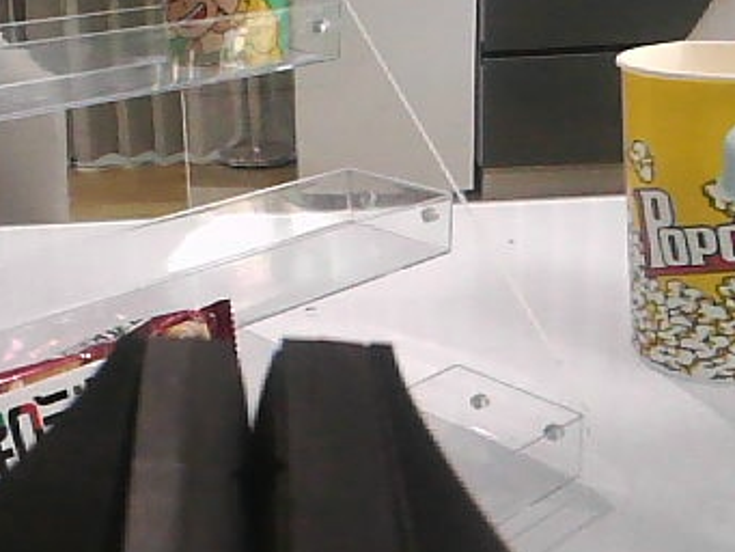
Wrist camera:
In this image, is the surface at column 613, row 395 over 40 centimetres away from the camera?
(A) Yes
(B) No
(A)
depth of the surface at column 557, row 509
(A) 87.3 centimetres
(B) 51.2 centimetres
(B)
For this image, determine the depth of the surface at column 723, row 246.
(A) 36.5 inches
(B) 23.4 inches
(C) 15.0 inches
(B)
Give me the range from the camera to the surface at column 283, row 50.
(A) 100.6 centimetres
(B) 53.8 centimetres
(B)
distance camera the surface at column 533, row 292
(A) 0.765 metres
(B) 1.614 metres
(A)
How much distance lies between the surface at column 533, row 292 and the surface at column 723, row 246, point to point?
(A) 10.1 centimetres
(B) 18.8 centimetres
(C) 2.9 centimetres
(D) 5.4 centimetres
(B)
